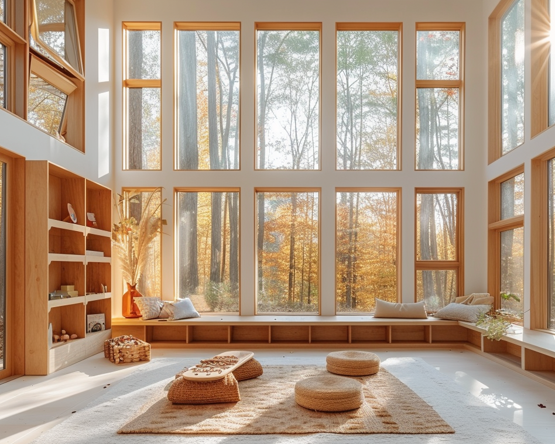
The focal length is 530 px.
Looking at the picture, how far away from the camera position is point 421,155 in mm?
7894

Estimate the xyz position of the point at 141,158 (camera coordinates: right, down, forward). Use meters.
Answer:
(-2.06, -0.96, 7.95)

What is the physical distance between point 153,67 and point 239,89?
1365 mm

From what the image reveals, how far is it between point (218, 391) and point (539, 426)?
2.36 meters

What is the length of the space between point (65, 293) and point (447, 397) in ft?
13.4

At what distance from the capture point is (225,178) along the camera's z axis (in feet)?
25.6

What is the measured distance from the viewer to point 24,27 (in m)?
5.32

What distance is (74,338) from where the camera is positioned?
6079 millimetres

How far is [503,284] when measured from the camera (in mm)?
7242

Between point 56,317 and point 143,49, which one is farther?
point 143,49

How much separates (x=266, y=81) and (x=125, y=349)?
4372mm

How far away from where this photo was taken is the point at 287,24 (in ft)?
25.8

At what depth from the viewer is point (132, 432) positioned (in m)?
3.59

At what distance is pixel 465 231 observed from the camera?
25.4 feet

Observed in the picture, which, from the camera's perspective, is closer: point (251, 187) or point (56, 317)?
point (56, 317)

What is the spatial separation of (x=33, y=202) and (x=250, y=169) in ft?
10.8

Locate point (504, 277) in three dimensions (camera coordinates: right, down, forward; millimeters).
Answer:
(3076, 749, 7200)

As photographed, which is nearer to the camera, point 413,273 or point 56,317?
point 56,317

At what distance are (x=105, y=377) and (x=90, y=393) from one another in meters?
0.64

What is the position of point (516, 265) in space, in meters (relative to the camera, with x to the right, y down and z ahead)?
(3.03, 0.55, 6.74)

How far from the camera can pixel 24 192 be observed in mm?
5273
